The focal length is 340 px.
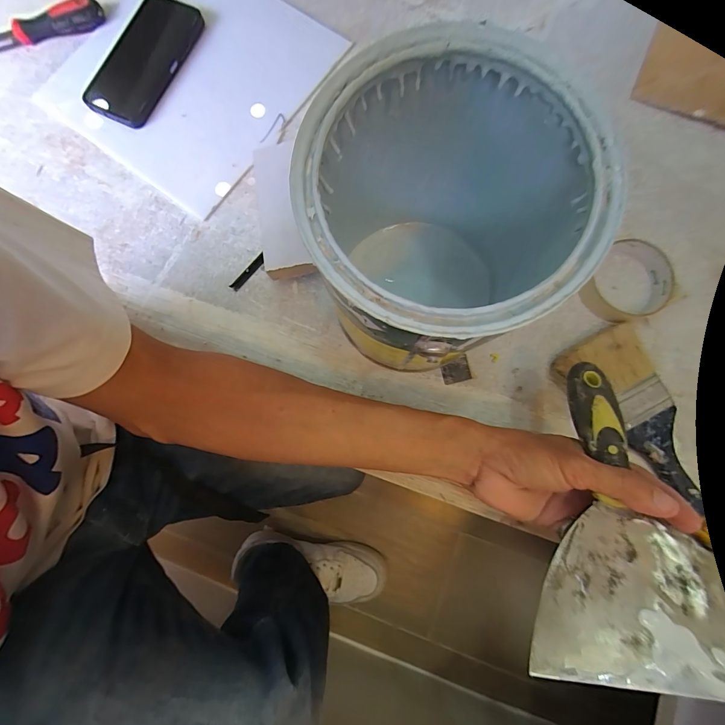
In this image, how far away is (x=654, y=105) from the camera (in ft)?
1.349

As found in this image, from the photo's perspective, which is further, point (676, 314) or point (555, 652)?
point (676, 314)

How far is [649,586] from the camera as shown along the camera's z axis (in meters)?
0.217

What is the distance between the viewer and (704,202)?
391mm

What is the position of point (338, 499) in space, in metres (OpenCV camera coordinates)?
(-0.049, 0.273, 0.684)

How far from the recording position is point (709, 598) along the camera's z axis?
0.212 meters

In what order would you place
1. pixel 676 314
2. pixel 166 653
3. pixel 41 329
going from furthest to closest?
pixel 676 314
pixel 166 653
pixel 41 329

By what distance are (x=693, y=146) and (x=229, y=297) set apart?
0.563 meters

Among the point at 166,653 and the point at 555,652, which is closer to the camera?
the point at 555,652

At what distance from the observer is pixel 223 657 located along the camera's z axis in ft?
0.826

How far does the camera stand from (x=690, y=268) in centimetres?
37.6

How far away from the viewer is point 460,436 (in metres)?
0.264

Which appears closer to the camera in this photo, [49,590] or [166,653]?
[166,653]

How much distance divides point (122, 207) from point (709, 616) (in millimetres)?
628

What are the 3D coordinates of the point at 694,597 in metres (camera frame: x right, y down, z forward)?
(0.205, 0.145, 0.213)

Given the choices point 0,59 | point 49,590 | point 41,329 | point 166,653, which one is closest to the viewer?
point 41,329

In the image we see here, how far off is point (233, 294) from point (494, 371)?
0.296 meters

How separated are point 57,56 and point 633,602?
2.691 ft

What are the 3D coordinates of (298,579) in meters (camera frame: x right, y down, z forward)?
(-0.091, 0.309, 0.491)

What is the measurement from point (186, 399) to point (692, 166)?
0.589 m

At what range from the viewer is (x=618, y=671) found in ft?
0.658

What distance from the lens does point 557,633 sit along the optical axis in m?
0.213

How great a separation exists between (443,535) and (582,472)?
520mm
